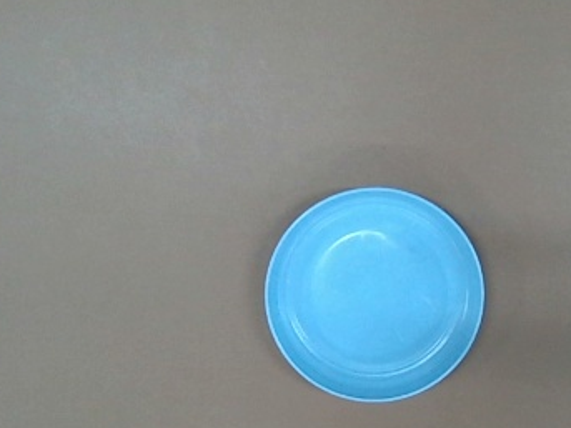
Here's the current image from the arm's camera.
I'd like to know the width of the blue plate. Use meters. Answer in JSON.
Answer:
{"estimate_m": 0.199}
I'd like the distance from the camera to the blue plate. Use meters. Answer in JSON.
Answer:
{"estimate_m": 0.609}
